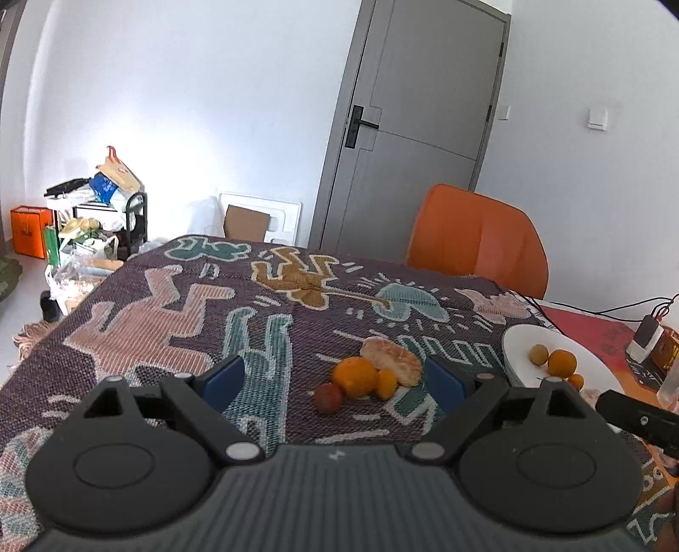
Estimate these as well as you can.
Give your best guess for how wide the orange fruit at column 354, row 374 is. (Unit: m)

0.038 m

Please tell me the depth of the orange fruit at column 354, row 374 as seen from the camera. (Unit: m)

0.255 m

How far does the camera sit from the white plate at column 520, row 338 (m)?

0.359 m

